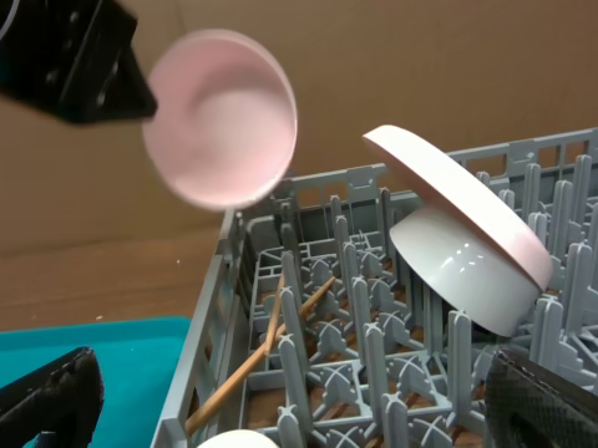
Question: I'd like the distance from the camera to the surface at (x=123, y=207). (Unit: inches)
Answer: 24.9 in.

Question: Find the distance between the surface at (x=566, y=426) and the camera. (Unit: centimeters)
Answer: 7.0 cm.

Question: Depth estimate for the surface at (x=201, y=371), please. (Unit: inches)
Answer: 9.3 in.

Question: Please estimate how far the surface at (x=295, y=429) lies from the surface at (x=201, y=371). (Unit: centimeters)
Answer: 7.1 cm.

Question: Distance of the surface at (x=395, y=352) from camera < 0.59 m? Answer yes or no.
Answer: Yes.

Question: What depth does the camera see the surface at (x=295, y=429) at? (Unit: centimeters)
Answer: 19.5 cm.

